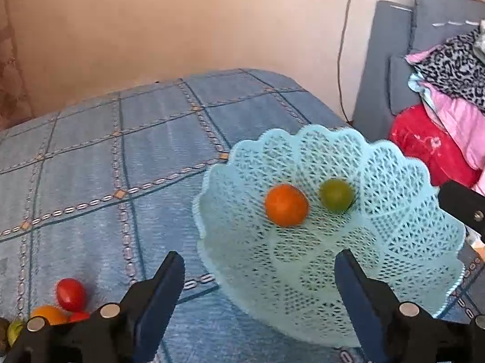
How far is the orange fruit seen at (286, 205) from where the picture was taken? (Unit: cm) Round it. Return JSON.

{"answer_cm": 23}

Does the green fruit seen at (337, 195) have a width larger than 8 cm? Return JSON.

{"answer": false}

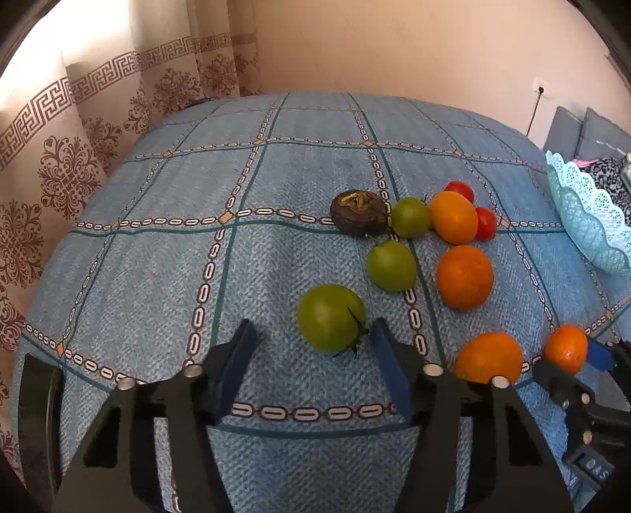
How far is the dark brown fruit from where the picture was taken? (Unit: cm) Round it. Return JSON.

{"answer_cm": 15}

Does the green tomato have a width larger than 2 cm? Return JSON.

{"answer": true}

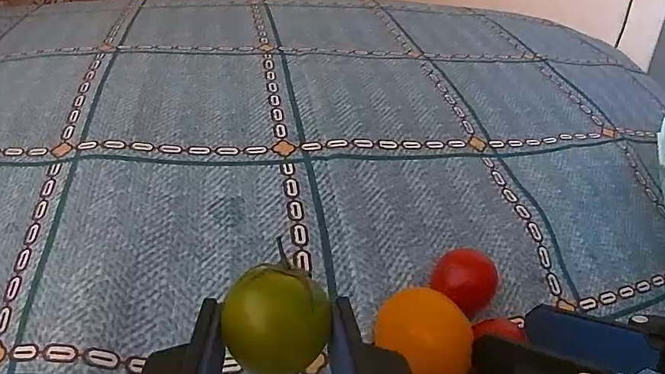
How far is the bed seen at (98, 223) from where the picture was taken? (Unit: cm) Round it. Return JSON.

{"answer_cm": 21}

